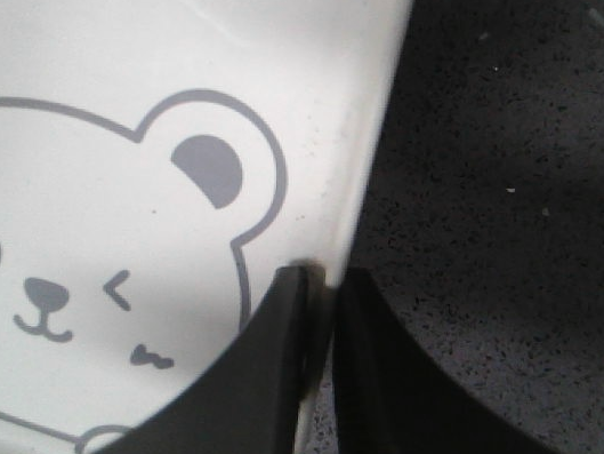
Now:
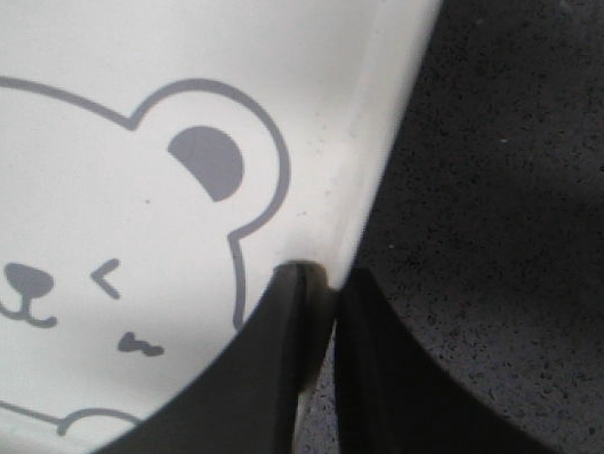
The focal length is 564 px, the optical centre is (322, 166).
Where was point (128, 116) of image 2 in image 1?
moved
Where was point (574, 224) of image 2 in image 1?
[600, 302]
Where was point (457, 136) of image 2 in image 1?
[451, 186]
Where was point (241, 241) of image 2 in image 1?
moved
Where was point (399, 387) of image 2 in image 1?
on the gripper
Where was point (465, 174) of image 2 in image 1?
[461, 234]
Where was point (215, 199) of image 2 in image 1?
moved
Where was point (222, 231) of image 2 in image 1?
moved
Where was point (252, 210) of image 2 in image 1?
moved
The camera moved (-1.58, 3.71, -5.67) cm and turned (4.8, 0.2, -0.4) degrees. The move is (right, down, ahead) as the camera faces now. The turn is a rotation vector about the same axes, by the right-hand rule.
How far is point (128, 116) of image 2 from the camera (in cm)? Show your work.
Match in image 1: it moved, so can't triangulate
Estimated depth ≈ 11.4 cm
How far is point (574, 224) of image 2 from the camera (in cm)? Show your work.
Match in image 1: (600, 302)
Lens distortion: small
Corrected for the turn = (600, 302) rotated by (-4.8, -0.2, 0.4) degrees = (603, 355)
Disparity in y = 355 - 224 = 131 px
Pixels from centre = 355 - 166 = 189 px
Depth = (focal length * move down - pixels from centre * move ahead) / disparity = (564 * 3.71 - 189 * (-5.67)) / 131 = (2092.44 - (-1071.63)) / 131 = 3164.07 / 131 = 24.2 cm
